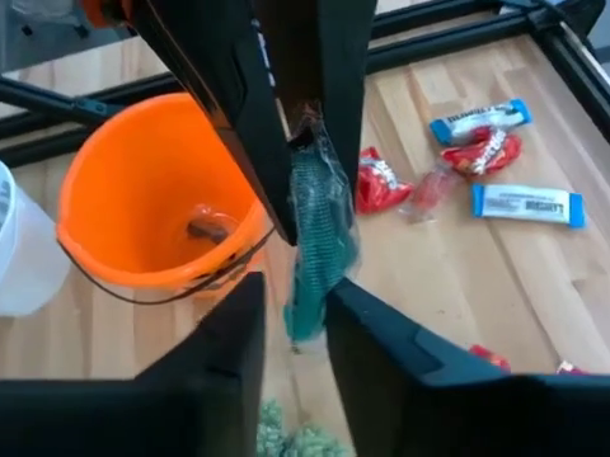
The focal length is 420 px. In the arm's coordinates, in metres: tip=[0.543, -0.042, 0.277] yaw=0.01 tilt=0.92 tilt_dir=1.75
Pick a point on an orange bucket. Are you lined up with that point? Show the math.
Orange bucket: at (116, 191)
Where the gripper would land if lowered straight down: (304, 297)
Gap right in the image ≈ -0.181 m
Gap up in the image ≈ 0.178 m
Image right, in the arm's axes = (cos(yaw), sin(yaw)) = (cos(0.01), sin(0.01)) = (1.000, 0.010)
Image up, in the arm's axes = (-sin(yaw), cos(yaw)) = (-0.010, 1.000)
Move = gap right × image right + gap up × image up = -0.181 × (1.000, 0.010) + 0.178 × (-0.010, 1.000) = (-0.183, 0.176) m
Target = tip + move = (0.543, -0.042) + (-0.183, 0.176) = (0.360, 0.134) m
Length of the move = √((-0.183)² + 0.176²) = 0.254 m
Lined up (within 0.02 m)? 0.254 ≥ 0.02, so no
